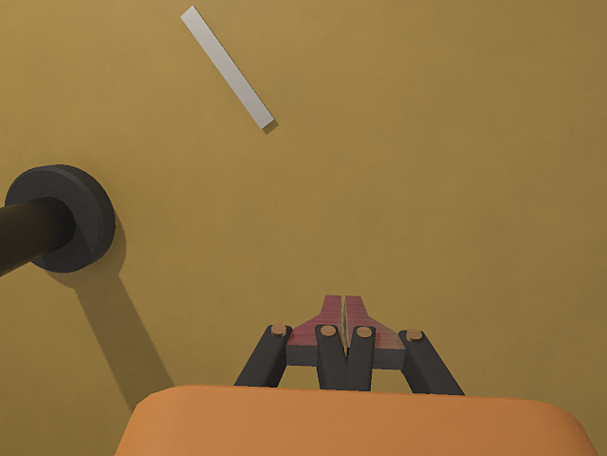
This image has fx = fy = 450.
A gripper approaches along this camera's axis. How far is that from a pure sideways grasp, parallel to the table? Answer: 74°
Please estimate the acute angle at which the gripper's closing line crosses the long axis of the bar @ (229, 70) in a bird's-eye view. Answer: 52°
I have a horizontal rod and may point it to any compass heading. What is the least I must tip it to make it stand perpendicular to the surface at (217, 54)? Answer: 90°
